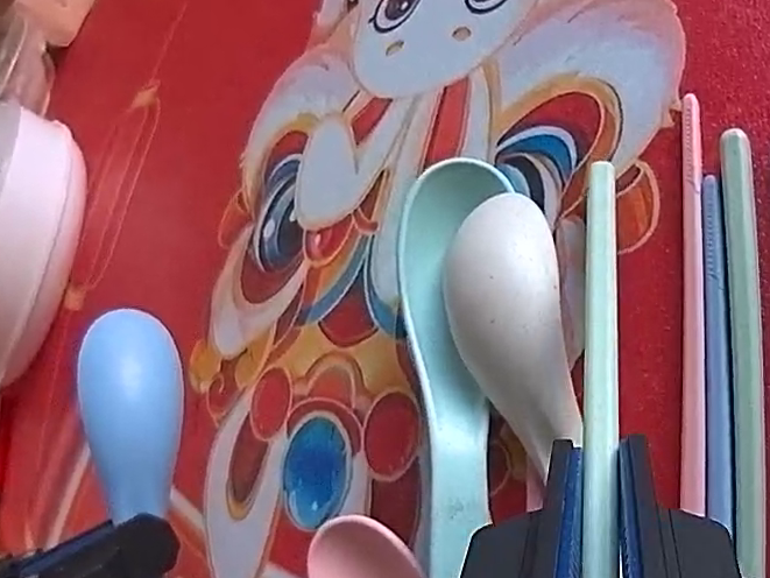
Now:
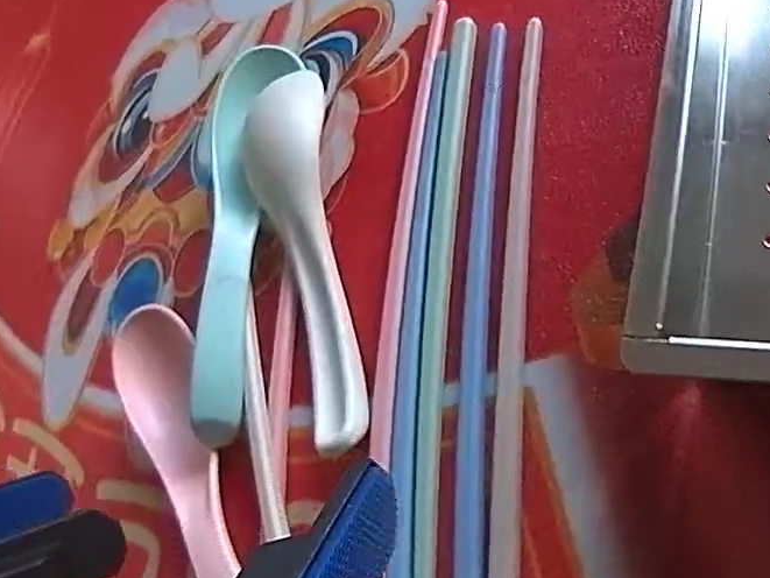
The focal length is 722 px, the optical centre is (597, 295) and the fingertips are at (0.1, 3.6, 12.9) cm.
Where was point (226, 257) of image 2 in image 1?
[454, 473]
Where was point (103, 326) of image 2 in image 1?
[277, 495]
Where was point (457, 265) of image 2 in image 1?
out of view
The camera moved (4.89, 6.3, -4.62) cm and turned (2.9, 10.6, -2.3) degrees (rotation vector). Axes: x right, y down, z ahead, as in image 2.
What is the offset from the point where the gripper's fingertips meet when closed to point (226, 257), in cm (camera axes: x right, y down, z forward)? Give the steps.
Same point in image 1: (454, 473)
Lens distortion: significant, but it mostly cancels in the depth
Corrected for the turn = (454, 473) rotated by (-2.9, -10.6, 2.3) degrees = (296, 515)
Parallax in y = 515 - 257 = 258 px
Pixels from centre = 515 - 295 = 220 px
Depth = (focal length * move down - pixels from centre * move ahead) / parallax = (722 * 6.3 - 220 * (-4.62)) / 258 = (4548.6 - (-1016.4)) / 258 = 5565 / 258 = 21.6 cm
Right of the camera ≈ -12.3 cm
Down from the camera ≈ -1.3 cm
From the fingertips = (right, down, depth) - fingertips = (-12.3, -1.3, 21.6) - (0.1, 3.6, 12.9) = (-12.4, -4.9, 8.7) cm
Between the fingers? no
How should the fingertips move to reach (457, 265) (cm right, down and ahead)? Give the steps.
Same point in image 1: out of view, so can't triangulate
Estimated depth ≈ 20.4 cm
Right of the camera = (x - centre x) * depth / focal length = (457 - 597) * 20.4 / 722 = -4.0 cm
Down from the camera = (y - centre y) * depth / focal length = (265 - 295) * 20.4 / 722 = -0.8 cm
From the fingertips = (right, down, depth) - fingertips = (-4.0, -0.8, 20.4) - (0.1, 3.6, 12.9) = (-4.1, -4.4, 7.5) cm
Between the fingers? no
